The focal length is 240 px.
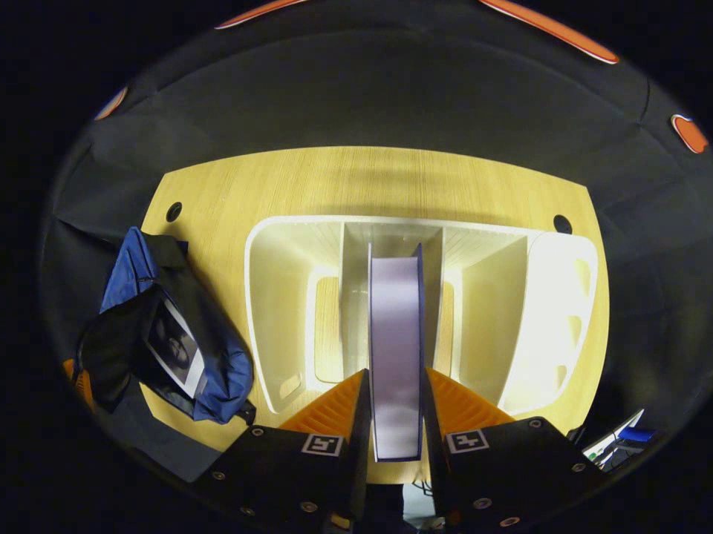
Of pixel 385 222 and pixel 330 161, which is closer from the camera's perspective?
pixel 385 222

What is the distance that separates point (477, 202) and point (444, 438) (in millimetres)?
411

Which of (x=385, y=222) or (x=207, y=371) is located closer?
(x=385, y=222)

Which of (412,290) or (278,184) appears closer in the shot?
(412,290)

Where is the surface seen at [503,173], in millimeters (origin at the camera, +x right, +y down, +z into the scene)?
(284, -216, 374)

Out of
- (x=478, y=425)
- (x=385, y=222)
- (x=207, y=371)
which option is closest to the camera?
(x=478, y=425)

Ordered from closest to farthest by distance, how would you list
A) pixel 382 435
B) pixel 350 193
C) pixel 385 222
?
pixel 382 435
pixel 385 222
pixel 350 193

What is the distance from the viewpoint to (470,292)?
1.022 feet

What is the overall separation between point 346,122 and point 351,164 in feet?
0.319

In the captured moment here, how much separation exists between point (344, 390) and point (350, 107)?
371 mm

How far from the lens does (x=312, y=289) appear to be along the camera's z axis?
360 millimetres

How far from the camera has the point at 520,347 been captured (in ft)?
0.584

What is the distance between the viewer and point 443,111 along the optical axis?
251 mm

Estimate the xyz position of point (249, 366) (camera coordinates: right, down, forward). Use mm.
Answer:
(-186, 186, 340)

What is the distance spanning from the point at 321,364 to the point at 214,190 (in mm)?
440

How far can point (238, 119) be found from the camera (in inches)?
11.13

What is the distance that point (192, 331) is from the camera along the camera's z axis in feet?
0.922

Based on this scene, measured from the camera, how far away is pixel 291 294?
298 mm

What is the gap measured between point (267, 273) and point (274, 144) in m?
0.332

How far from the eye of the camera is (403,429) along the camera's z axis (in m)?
0.119

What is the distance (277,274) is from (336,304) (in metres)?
0.134

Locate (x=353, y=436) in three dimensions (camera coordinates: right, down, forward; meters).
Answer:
(-0.005, 0.082, 0.078)

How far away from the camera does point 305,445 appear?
2.48 inches
